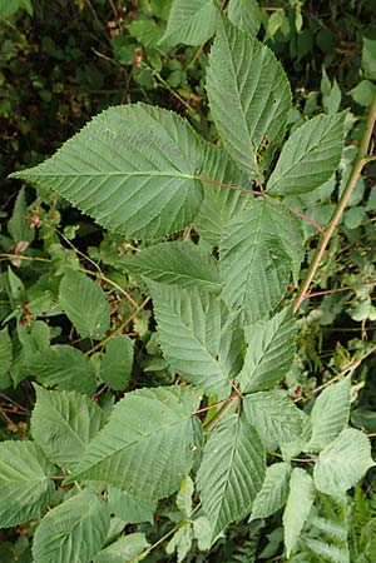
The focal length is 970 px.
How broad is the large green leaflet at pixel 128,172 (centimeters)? 7.4
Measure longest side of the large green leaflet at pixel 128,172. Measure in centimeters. 10.5
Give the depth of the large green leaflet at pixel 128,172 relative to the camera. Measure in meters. 0.558
